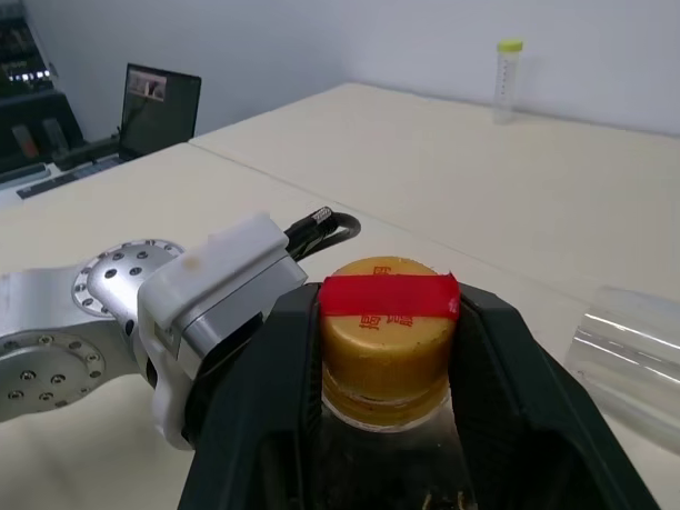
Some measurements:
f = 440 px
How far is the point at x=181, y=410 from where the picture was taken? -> about 0.166 m
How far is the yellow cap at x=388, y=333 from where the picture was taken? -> about 0.079 m
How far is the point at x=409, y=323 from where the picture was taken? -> about 0.080 m
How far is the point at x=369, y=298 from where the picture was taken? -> about 0.085 m
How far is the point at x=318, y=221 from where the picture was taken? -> about 0.162 m
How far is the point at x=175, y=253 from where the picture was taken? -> about 0.211 m
